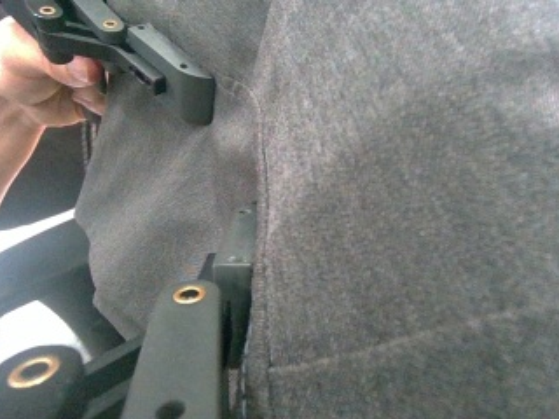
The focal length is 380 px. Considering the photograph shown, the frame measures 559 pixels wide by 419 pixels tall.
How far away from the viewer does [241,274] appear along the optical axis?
85mm

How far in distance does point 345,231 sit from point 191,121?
0.359 feet

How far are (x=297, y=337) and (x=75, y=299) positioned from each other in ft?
1.56

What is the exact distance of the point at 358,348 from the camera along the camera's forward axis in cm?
6.2

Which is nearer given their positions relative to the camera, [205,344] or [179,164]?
[205,344]

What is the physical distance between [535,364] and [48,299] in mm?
512

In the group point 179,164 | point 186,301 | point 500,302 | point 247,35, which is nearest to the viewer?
point 500,302

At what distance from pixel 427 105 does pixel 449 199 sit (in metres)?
0.02

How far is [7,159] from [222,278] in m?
0.28

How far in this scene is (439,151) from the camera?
6.3 centimetres

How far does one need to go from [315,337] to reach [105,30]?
0.15 metres

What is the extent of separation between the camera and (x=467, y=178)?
0.196ft

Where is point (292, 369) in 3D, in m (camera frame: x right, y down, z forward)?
(0.002, 0.028, 0.066)

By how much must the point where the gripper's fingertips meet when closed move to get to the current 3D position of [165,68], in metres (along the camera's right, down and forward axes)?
(-0.059, -0.062, 0.040)

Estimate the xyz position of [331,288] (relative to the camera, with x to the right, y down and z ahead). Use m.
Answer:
(0.009, 0.014, 0.068)

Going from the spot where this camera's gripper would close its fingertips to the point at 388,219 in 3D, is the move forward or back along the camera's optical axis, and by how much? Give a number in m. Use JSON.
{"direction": "back", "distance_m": 0.046}

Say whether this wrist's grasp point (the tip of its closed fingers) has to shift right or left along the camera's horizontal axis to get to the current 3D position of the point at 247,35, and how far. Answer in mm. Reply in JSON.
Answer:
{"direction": "left", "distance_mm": 25}

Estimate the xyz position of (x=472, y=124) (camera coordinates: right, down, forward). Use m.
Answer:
(0.032, -0.014, 0.061)

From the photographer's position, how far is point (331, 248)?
0.07 m

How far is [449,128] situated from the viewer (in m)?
0.06

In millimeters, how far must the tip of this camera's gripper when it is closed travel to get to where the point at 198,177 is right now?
66

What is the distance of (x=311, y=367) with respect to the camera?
65mm

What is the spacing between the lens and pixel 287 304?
0.07 metres

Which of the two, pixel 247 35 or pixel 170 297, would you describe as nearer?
pixel 170 297

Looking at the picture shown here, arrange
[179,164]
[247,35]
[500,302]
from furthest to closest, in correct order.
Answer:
[179,164], [247,35], [500,302]

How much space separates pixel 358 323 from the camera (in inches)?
2.50

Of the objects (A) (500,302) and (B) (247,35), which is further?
(B) (247,35)
